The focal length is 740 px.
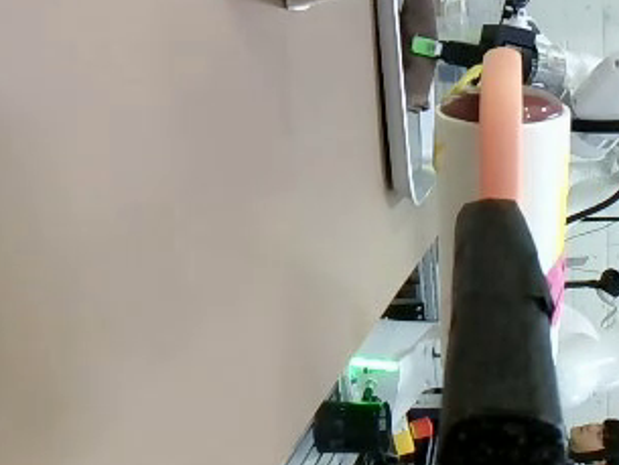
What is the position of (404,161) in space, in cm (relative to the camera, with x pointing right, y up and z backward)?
(11.4, 8.7, -88.8)

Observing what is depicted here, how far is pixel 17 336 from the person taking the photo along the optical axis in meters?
0.27

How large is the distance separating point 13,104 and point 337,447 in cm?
86.9

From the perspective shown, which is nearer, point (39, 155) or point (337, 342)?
point (39, 155)

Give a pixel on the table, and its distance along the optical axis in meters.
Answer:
(90, 289), 0.323 meters

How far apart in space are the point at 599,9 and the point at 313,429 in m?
3.25

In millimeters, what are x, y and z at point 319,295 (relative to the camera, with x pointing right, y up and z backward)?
(8, -54, -636)

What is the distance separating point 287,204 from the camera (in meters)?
0.57

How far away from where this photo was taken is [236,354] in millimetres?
472

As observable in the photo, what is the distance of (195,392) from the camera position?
41.4 cm

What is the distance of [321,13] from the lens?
659mm

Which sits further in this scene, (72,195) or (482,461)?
(72,195)

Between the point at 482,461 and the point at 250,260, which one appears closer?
the point at 482,461

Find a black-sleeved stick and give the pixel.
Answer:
(498,331)

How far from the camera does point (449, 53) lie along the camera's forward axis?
37.93 inches

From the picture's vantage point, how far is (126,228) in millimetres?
354

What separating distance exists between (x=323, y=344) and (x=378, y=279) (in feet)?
0.73

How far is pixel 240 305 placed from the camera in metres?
0.48

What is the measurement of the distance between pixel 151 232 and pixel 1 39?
0.14 meters
